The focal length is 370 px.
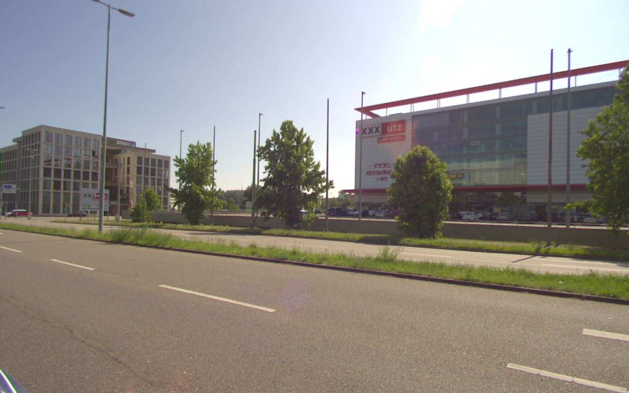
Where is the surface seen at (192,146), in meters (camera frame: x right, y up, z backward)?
(-15.29, 6.07, -46.07)

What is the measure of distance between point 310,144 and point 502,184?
56.9m

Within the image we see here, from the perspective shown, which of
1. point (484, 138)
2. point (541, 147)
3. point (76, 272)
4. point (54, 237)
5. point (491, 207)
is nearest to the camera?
point (76, 272)

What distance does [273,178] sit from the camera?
34.2 m

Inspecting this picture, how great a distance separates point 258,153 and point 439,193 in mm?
17309

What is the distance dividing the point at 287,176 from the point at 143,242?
67.8 ft

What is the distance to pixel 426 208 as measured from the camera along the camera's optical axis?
26.3 m

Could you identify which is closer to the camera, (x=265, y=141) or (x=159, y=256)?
(x=159, y=256)

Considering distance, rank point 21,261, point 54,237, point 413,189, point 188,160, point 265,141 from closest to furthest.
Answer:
point 21,261 → point 54,237 → point 413,189 → point 265,141 → point 188,160

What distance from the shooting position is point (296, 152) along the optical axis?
117ft

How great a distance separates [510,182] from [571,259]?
68.2 m

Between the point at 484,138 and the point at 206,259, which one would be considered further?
the point at 484,138

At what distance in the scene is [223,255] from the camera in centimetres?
1130

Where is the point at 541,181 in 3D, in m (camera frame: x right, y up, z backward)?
(44.30, 2.78, -73.56)

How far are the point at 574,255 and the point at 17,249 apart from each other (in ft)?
76.2

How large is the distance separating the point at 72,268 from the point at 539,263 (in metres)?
14.4

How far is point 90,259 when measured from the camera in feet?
35.8

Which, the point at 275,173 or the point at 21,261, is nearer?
the point at 21,261

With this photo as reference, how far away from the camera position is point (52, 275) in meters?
8.35

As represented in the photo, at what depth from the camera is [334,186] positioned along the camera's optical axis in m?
35.0

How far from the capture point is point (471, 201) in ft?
262

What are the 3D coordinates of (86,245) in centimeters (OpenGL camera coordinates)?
(-957, -200, -1529)

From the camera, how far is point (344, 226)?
38.3m
